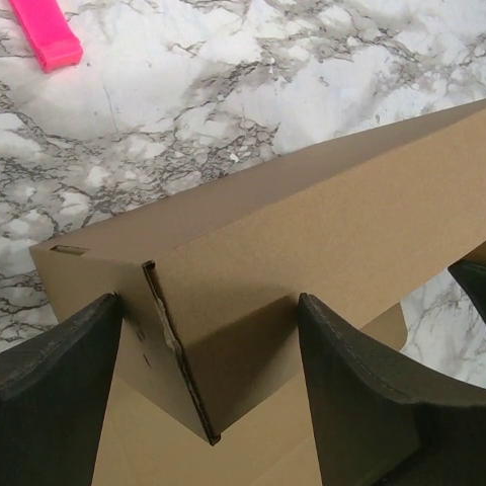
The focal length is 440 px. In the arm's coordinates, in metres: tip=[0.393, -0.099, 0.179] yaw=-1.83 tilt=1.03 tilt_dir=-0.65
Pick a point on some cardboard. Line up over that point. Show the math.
Cardboard: at (342, 222)
Where the gripper would land: (207, 303)
Gap right in the image ≈ 0.044 m
Gap up in the image ≈ 0.028 m
Image right, in the arm's axes = (cos(yaw), sin(yaw)) = (cos(-1.83), sin(-1.83)) = (-0.256, -0.967)
Image up, in the arm's axes = (-sin(yaw), cos(yaw)) = (0.967, -0.256)
Move = gap right * image right + gap up * image up = 0.044 * (-0.256, -0.967) + 0.028 * (0.967, -0.256) = (0.016, -0.050) m
Goal = tip + move = (0.393, -0.099) + (0.016, -0.050) = (0.409, -0.149) m
Distance to move = sqrt(0.016^2 + (-0.050)^2) = 0.052 m
Lined up to begin with (within 0.02 m)? 0.052 >= 0.02, so no
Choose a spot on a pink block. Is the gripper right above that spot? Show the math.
Pink block: at (56, 45)
Where the gripper would land: (207, 303)
Gap right in the image ≈ -0.022 m
Gap up in the image ≈ 0.147 m
Image right, in the arm's axes = (cos(yaw), sin(yaw)) = (cos(-1.83), sin(-1.83)) = (-0.256, -0.967)
Image up, in the arm's axes = (-sin(yaw), cos(yaw)) = (0.967, -0.256)
Move = gap right * image right + gap up * image up = -0.022 * (-0.256, -0.967) + 0.147 * (0.967, -0.256) = (0.148, -0.016) m
Goal = tip + move = (0.393, -0.099) + (0.148, -0.016) = (0.541, -0.115) m
Distance to move = sqrt(0.148^2 + (-0.016)^2) = 0.149 m
Lined up (within 0.02 m)? 0.149 >= 0.02, so no
